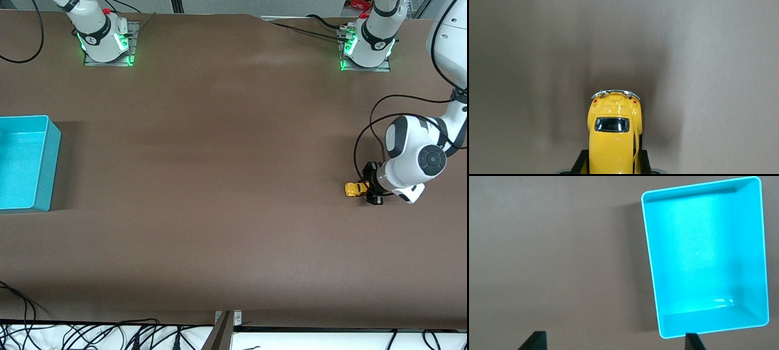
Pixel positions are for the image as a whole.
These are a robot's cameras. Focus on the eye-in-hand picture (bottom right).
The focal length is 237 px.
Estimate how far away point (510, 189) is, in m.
0.576
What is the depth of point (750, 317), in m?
0.544
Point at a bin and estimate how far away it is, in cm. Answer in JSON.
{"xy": [699, 185], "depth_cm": 46.6}
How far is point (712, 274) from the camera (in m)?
0.599
